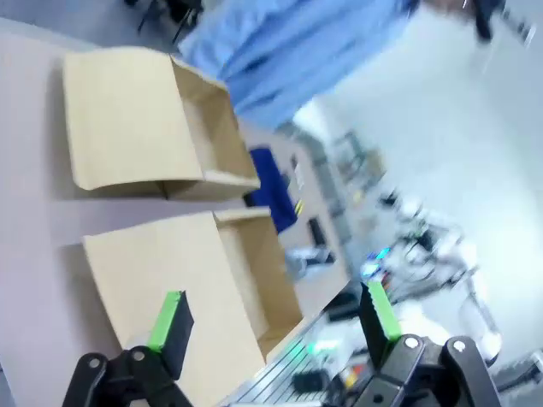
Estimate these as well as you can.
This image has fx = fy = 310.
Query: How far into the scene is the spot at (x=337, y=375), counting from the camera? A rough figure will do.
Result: Around 1047 mm.
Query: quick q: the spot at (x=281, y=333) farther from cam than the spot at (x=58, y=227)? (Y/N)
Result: Y.
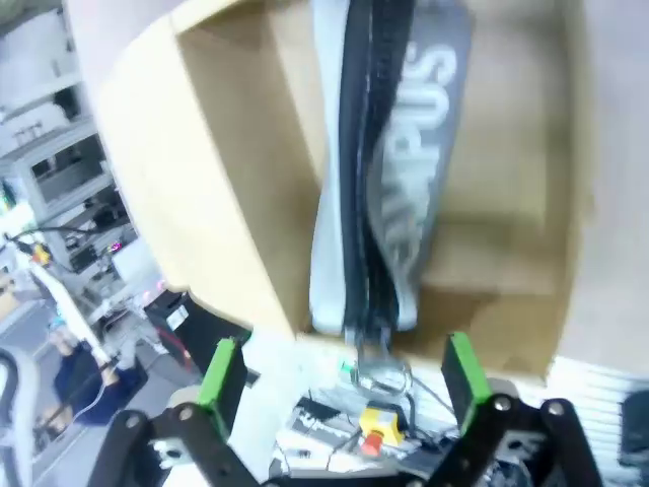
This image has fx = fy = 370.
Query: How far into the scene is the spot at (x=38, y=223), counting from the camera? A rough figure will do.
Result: Around 1342 mm.
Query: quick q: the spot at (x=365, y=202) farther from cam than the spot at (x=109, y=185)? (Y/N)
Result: N.
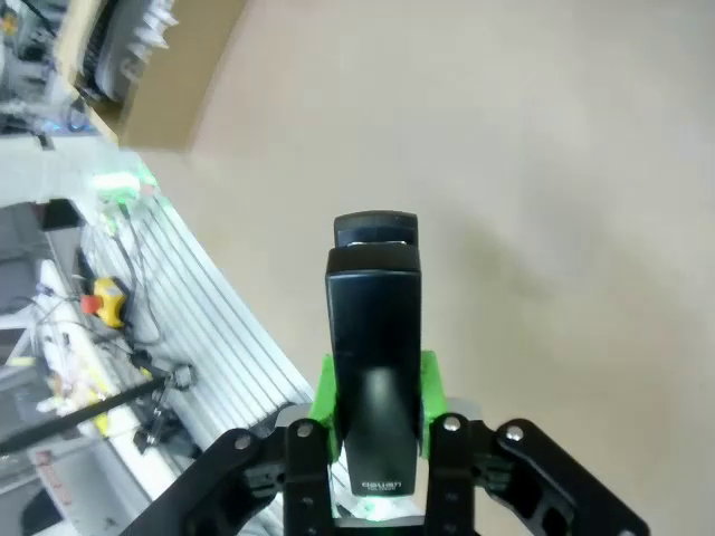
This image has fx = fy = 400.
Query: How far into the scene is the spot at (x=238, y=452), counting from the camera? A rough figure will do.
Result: Around 100 mm.
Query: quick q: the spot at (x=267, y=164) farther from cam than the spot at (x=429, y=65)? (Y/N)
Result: Y.
